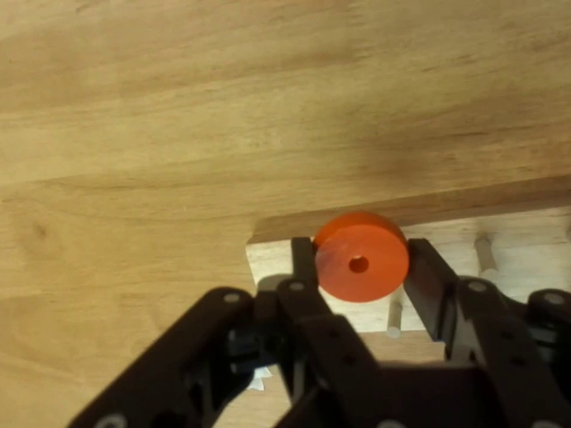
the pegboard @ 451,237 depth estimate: 0.19m
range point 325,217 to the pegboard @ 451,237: 0.06m
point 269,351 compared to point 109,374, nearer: point 269,351
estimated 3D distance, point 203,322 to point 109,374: 0.24m
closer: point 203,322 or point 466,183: point 203,322
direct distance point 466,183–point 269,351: 0.12m
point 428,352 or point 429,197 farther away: point 428,352
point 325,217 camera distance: 0.21m
